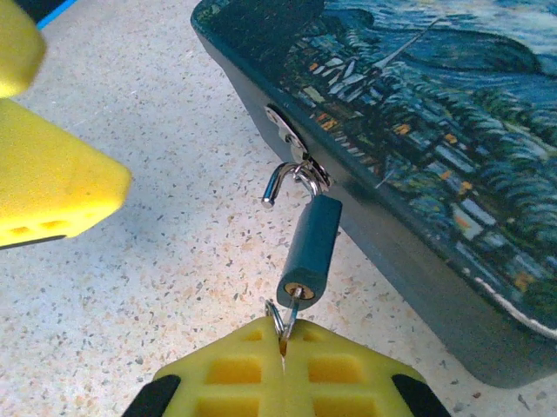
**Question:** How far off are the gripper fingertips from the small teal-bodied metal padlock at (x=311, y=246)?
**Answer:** 2.9 cm

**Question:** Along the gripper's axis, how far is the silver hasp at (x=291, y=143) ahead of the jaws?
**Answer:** 3.7 cm

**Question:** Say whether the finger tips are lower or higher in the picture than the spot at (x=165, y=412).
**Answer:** higher

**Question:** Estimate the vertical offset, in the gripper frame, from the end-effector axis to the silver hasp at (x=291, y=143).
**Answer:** up: 4.4 cm

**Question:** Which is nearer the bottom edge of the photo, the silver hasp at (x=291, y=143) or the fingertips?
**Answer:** the fingertips

